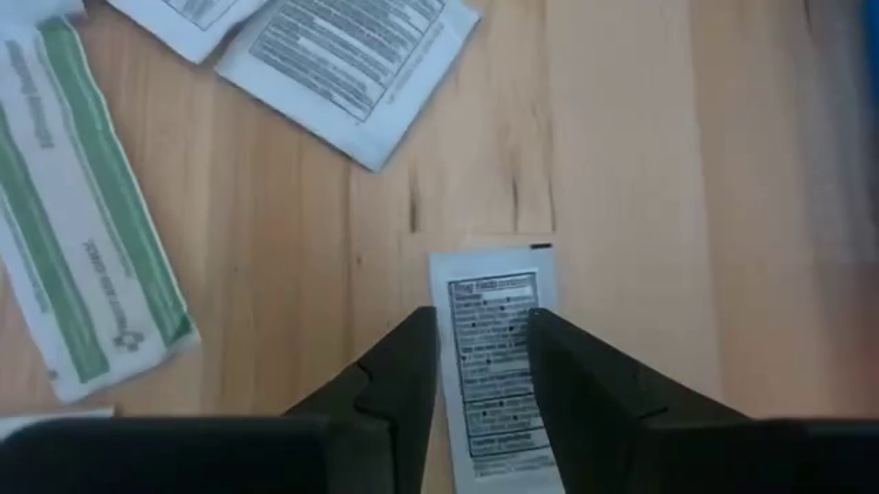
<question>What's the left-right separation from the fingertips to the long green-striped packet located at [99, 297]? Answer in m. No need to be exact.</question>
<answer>left: 0.09</answer>
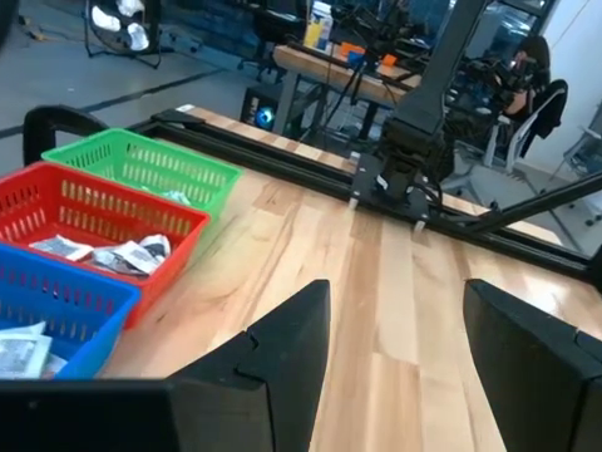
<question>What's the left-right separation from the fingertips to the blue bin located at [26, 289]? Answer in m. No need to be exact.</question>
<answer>left: 0.23</answer>
